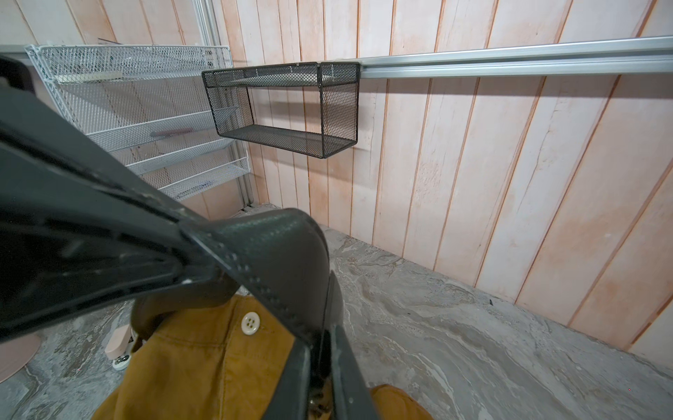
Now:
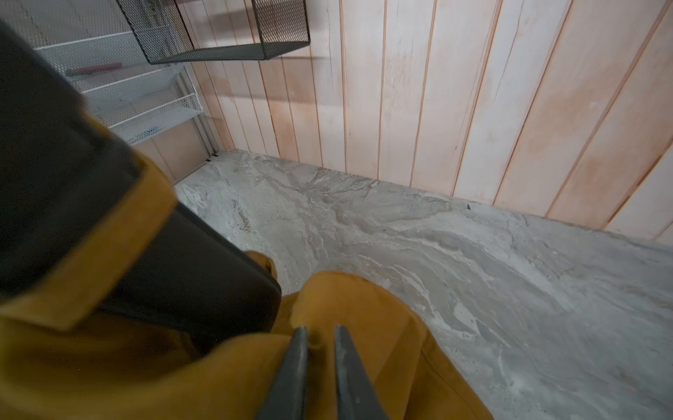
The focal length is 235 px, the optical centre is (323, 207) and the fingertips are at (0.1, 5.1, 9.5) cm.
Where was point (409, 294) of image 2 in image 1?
[434, 389]
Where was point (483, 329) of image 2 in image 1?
out of view
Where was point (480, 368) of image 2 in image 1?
out of view
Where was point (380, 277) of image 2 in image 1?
[404, 365]
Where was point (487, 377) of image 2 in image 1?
out of view
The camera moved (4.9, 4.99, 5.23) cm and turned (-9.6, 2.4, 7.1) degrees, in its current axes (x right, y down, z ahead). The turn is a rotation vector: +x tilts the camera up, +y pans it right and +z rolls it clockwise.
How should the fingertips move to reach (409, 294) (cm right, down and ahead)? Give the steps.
In image 1: (434, 389)
Lens distortion: small, but non-square pixels can throw off triangulation
Depth ≈ 31.6 cm
Right of the camera ≈ 11.7 cm
Down from the camera ≈ 11.0 cm
Offset = (right, down, depth) − fingertips = (11.7, 11.0, 31.6) − (0.1, 5.1, 9.5) = (11.6, 5.9, 22.1) cm
If I closed now, would that point be between the fingertips? no
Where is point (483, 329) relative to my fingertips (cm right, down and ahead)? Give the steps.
In image 1: out of view, so can't triangulate
Depth ≈ 27.2 cm
Right of the camera ≈ 18.6 cm
Down from the camera ≈ 13.3 cm
Offset = (right, down, depth) − fingertips = (18.6, 13.3, 27.2) − (0.1, 5.1, 9.5) = (18.5, 8.2, 17.7) cm
If I closed now, would that point be between the fingertips? no
